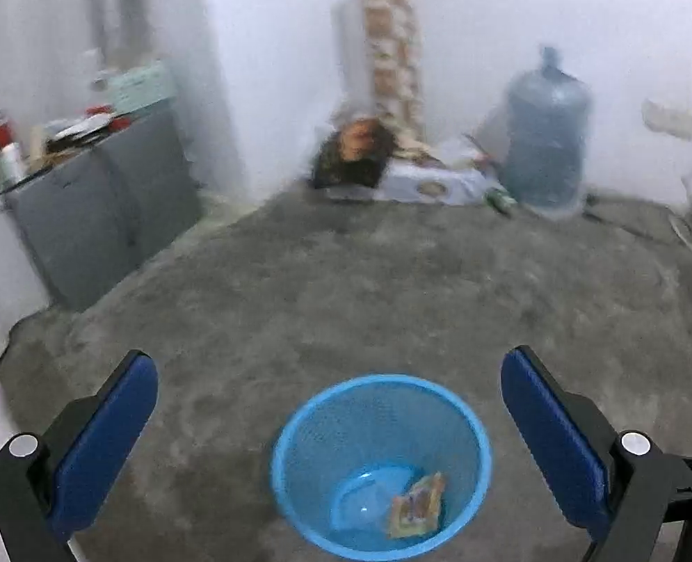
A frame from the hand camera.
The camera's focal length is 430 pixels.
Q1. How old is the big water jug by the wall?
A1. I can't tell how old the jug is from a photo.

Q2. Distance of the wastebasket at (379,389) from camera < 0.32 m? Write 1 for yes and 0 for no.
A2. 0

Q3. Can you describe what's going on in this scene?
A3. A gripper with two blue-padded fingers is held above a blue mesh basket on a bare grey floor, with a small packet inside the basket. Near the far white wall there is a large bluish water jug beside a pile of assorted items. On the left, a grey box-like surface has various things lying on top.

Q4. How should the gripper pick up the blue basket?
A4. Grip it gently by the rim and keep it upright so nothing inside falls out.

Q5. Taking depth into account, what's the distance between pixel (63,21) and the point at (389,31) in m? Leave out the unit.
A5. 1.018

